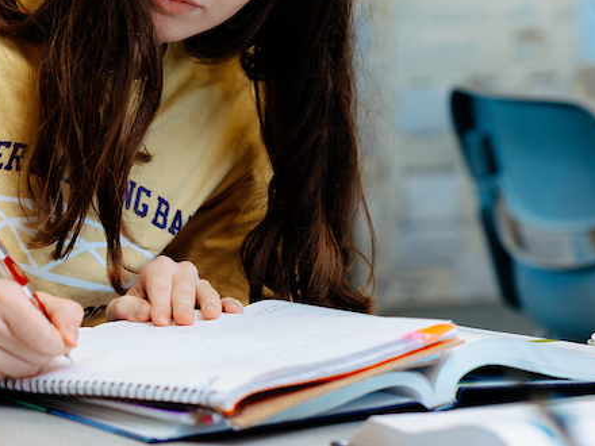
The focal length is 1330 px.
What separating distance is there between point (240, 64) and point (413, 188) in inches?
120

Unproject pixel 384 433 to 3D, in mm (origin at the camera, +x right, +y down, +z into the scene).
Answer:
(50, 124, 818)

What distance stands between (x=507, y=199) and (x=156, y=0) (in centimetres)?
141

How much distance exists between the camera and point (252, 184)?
1476 mm

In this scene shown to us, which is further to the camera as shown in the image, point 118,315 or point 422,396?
point 118,315

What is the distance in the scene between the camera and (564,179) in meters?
2.42

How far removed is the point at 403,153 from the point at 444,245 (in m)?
0.34

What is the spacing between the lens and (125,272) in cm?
131

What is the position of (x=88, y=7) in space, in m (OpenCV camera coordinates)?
(-0.20, -0.21, 1.26)

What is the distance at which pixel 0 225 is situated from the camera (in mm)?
1230

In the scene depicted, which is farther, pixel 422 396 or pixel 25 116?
pixel 25 116

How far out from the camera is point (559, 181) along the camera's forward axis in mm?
2434

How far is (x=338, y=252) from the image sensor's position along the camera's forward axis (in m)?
1.41

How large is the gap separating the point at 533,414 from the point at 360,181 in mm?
699

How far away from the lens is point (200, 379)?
851mm

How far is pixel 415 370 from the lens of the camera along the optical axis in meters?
0.94

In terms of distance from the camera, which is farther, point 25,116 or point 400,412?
point 25,116

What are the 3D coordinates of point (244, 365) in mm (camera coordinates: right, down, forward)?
(-36, 93, 884)

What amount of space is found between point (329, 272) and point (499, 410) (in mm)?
583

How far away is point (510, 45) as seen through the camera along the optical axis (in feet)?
15.4

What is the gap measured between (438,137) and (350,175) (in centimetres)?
312
